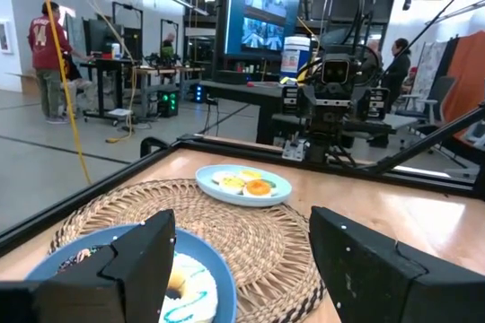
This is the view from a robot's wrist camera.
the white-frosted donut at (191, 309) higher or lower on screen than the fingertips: Lower
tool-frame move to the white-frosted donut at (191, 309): Left: 1.1 in, down: 5.5 in, forward: 3.5 in
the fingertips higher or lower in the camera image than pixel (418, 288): Higher
